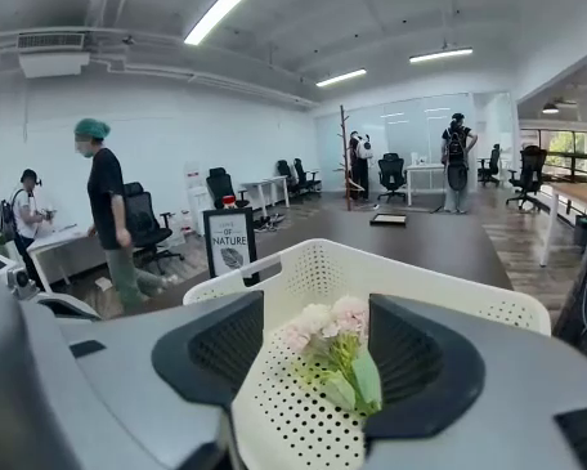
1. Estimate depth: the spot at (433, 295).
206 millimeters.
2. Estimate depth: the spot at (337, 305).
295 millimeters.
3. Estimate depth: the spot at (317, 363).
279 millimeters.
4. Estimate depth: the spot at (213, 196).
3575 millimeters.
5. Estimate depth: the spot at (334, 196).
5024 millimeters.
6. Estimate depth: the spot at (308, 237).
766 millimeters.
